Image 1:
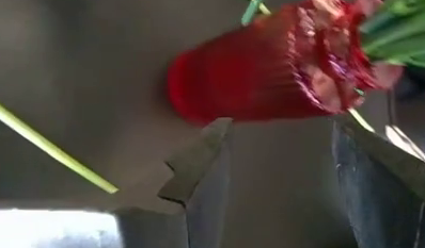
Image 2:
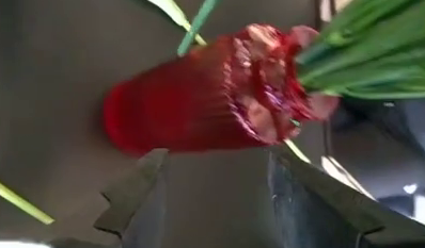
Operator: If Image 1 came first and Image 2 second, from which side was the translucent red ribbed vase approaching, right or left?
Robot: right
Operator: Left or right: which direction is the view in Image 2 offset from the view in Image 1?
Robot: right
